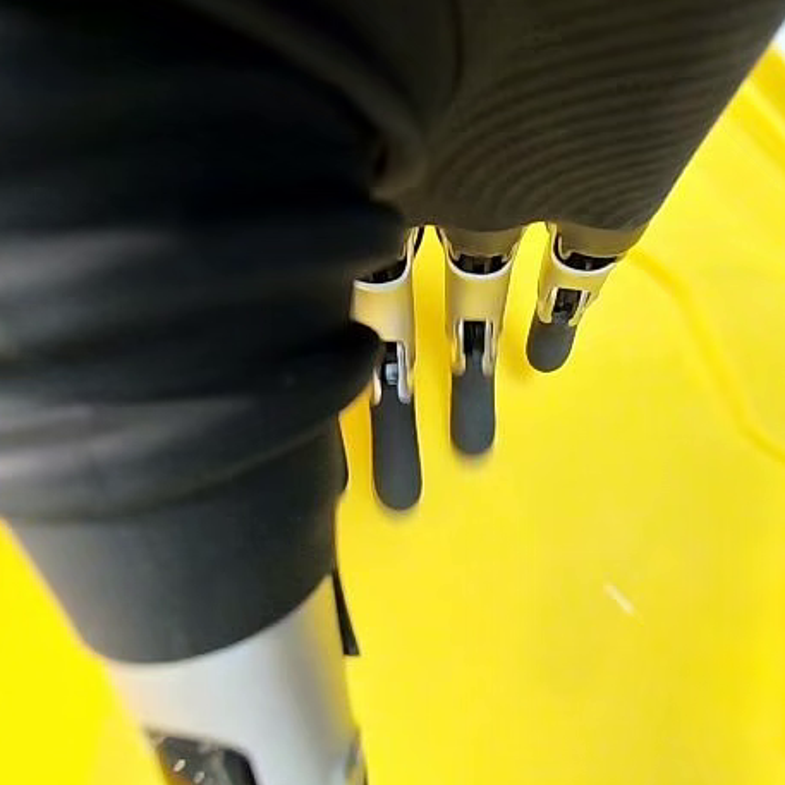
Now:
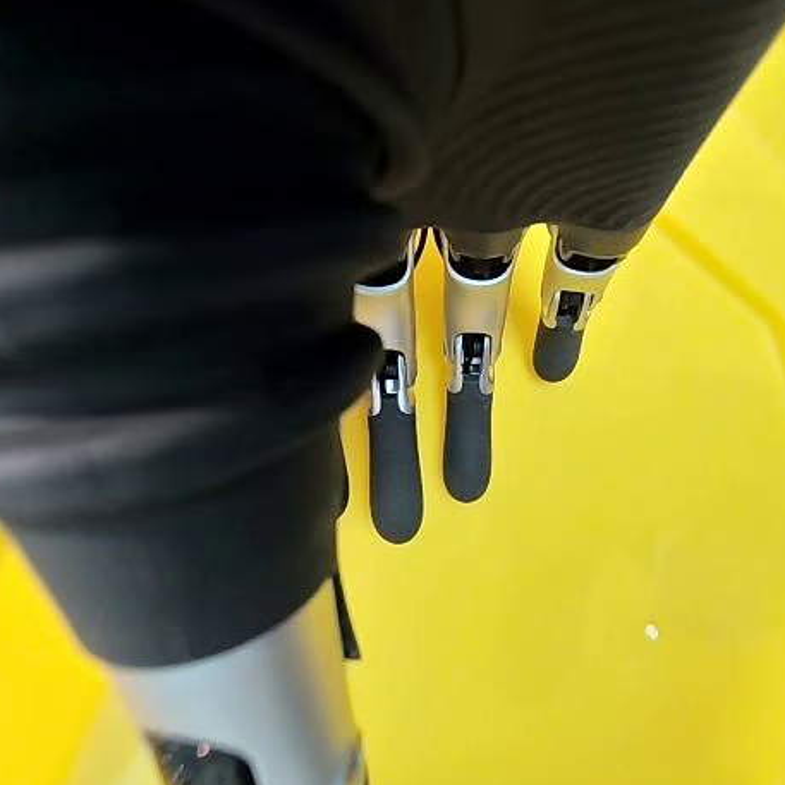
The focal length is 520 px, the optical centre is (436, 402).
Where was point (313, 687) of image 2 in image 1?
on the gripper
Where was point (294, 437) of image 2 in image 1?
on the gripper
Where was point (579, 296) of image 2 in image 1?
on the gripper
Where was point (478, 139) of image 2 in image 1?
on the gripper
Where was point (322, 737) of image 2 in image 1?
on the gripper
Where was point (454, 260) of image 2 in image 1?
on the gripper
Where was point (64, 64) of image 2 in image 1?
on the gripper
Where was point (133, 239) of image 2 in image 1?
on the gripper
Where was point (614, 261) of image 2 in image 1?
on the gripper
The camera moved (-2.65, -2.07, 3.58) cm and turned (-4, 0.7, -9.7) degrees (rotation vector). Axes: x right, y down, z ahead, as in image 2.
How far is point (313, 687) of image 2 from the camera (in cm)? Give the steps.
Match in image 1: it moves with the camera, so can't triangulate
Depth ≈ 6.4 cm
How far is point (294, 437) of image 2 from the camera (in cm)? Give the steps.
Match in image 1: it moves with the camera, so can't triangulate
Depth ≈ 5.3 cm
